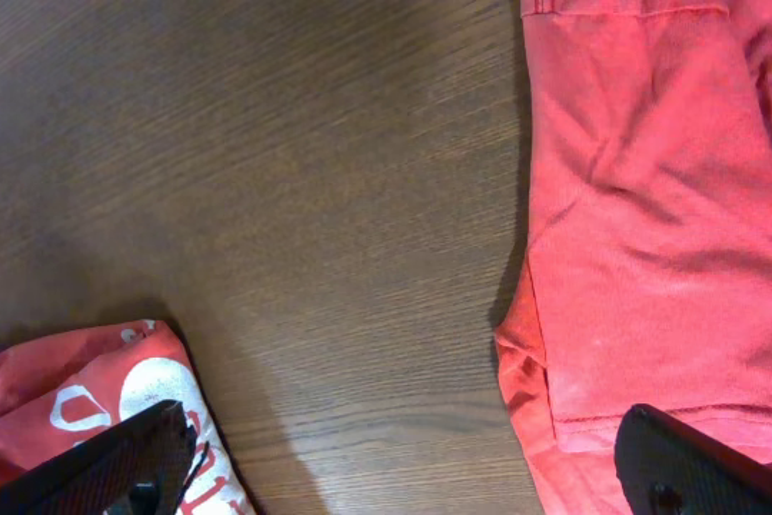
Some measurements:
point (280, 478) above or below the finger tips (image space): Below.
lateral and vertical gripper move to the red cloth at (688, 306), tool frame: Right 12 cm, down 3 cm.
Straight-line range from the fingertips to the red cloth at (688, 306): 15 cm.
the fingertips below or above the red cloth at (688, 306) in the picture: Below.
